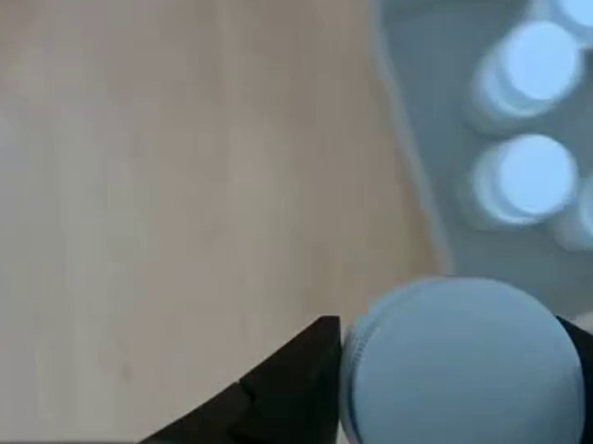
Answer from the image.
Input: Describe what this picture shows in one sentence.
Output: A black gripper holds a container with a round, pale lid above a light wooden surface, beside a gray tray of small white-capped bottles.
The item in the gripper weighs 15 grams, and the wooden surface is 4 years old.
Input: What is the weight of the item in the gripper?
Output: 15 grams
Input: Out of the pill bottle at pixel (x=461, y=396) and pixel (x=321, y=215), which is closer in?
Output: pill bottle at pixel (x=461, y=396)
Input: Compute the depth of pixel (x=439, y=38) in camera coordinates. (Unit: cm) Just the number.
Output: 30.1
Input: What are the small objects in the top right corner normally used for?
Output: They are bottles, used for storing things such as pills.
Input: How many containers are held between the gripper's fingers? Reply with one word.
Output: One
